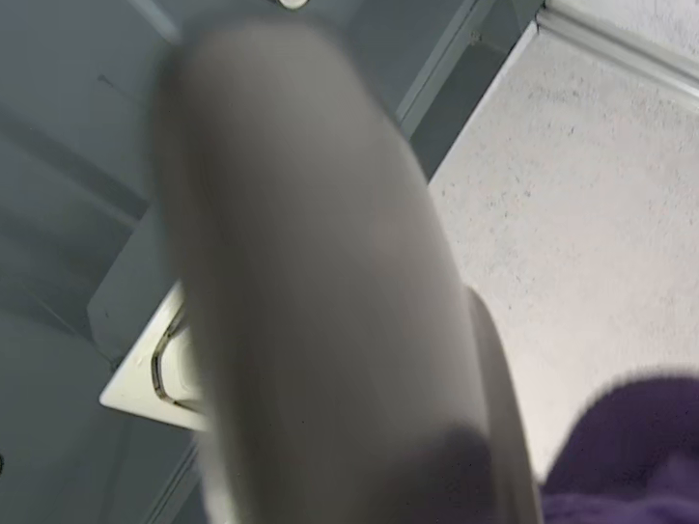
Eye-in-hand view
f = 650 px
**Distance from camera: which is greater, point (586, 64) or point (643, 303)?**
Looks like point (586, 64).

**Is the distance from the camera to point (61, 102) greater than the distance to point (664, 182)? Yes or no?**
yes

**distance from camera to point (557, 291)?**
Maybe 694 millimetres.

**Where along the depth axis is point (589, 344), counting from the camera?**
664 millimetres.

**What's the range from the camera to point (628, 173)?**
Maybe 703 millimetres.

